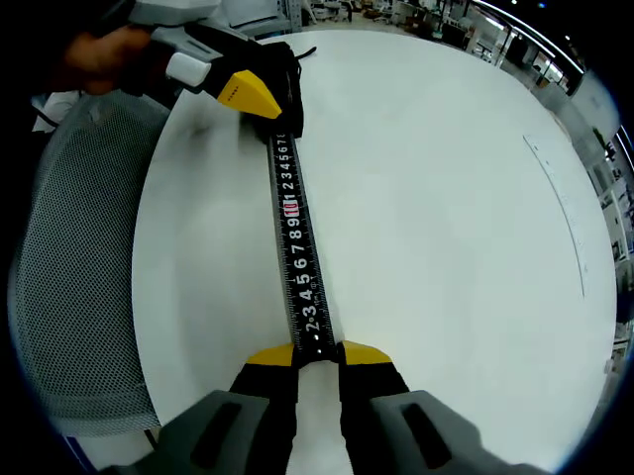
From the spot at pixel (240, 101) to the case at pixel (281, 80) it is 1.4 inches.
The depth of the case at pixel (281, 80) is 4.8 inches.
The distance between the lens and the blade at pixel (298, 256) is 5.1 inches.
The spot at pixel (246, 254) lies at a distance from the blade at pixel (298, 256) of about 1.7 inches.
Of the spot at pixel (246, 254) and the spot at pixel (329, 334), the one nearer the lens is the spot at pixel (329, 334).
The spot at pixel (207, 327) sits 5.1 inches from the camera.
The picture puts the spot at pixel (455, 383) at a depth of 4.2 inches.
